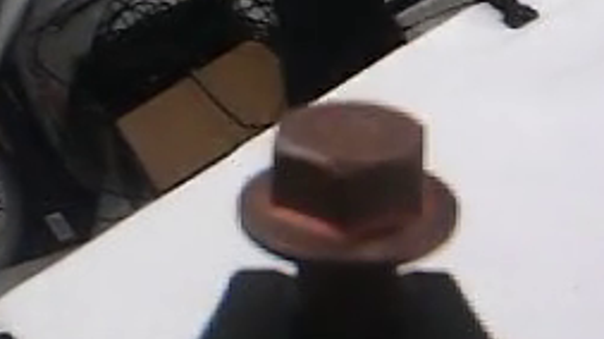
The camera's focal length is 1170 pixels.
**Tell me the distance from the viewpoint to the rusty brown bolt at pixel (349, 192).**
About 10.5 cm.

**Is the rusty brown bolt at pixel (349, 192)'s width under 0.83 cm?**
No.

